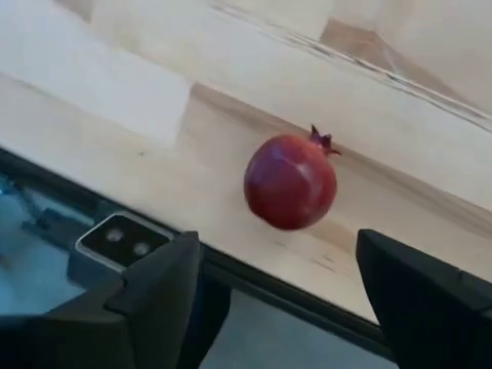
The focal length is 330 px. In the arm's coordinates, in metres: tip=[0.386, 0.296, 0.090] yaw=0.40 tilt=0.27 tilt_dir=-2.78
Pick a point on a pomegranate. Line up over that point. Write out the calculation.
Pomegranate: pixel (291, 183)
Spot straight below the gripper: (304, 189)
Error right in the picture ≈ -0.006 m
Error up in the picture ≈ 0.001 m
Picture right, in the arm's axes = (cos(yaw), sin(yaw)) = (cos(0.40), sin(0.40)) = (0.921, 0.389)
Picture up, in the arm's axes = (-sin(yaw), cos(yaw)) = (-0.389, 0.921)
Move = error right × picture right + error up × picture up = -0.006 × (0.921, 0.389) + 0.001 × (-0.389, 0.921) = (-0.006, -0.001) m
Goal = tip + move = (0.386, 0.296) + (-0.006, -0.001) = (0.380, 0.295) m
Distance to move = √((-0.006)² + (-0.001)²) = 0.006 m
Already lined up (within 0.02 m)? 0.006 < 0.02, so yes
